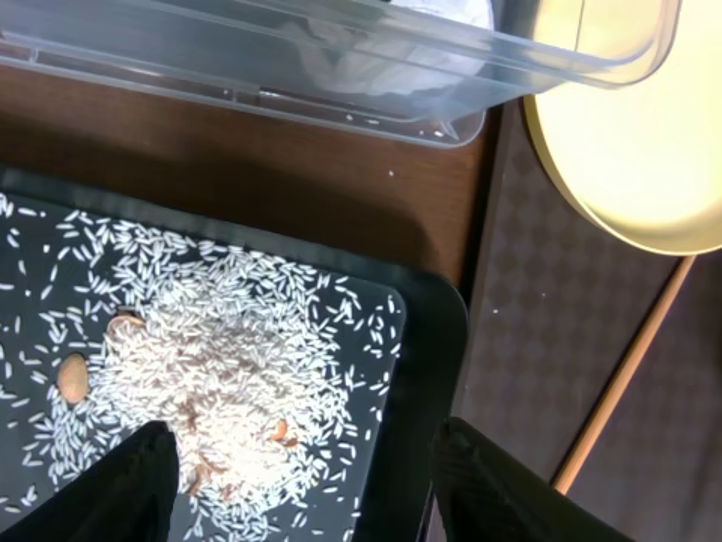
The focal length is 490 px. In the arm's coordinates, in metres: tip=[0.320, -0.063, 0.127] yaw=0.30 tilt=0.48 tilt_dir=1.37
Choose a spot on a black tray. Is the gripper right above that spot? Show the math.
Black tray: pixel (423, 378)
Going straight down, the gripper lands at: (226, 336)
Gap right in the picture ≈ 0.094 m
Gap up in the picture ≈ -0.022 m
Picture right, in the arm's axes = (cos(yaw), sin(yaw)) = (cos(0.30), sin(0.30)) = (0.955, 0.296)
Picture up, in the arm's axes = (-sin(yaw), cos(yaw)) = (-0.296, 0.955)
Move = gap right × picture right + gap up × picture up = 0.094 × (0.955, 0.296) + (-0.022) × (-0.296, 0.955) = (0.096, 0.007) m
New position = tip + move = (0.320, -0.063) + (0.096, 0.007) = (0.416, -0.056) m
Length of the move = √(0.096² + 0.007²) = 0.096 m
Lined up (within 0.02 m)? 0.096 ≥ 0.02, so no
